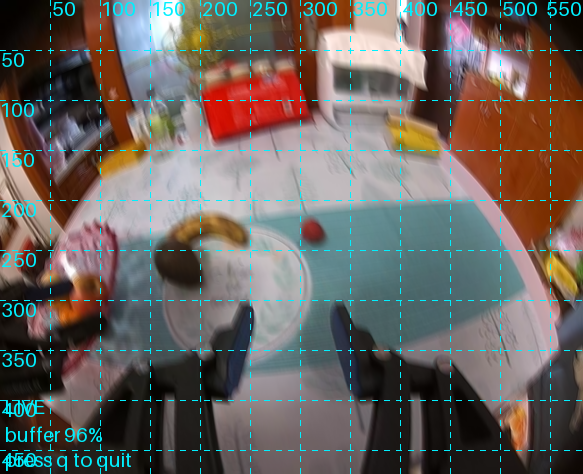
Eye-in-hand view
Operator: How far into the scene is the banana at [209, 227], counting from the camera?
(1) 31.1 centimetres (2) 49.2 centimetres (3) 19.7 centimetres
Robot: 1
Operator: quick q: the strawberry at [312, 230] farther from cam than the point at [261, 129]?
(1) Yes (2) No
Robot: 2
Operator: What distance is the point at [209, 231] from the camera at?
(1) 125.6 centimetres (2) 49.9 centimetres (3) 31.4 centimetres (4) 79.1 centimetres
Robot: 3
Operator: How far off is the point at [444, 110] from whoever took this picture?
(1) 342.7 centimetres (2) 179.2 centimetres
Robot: 2
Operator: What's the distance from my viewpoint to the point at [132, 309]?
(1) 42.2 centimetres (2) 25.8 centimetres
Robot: 2
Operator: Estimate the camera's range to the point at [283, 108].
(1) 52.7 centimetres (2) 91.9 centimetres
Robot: 1
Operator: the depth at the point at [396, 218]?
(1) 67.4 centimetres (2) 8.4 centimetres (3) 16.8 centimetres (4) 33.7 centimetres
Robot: 4
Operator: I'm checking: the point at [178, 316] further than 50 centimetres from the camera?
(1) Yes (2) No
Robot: 2
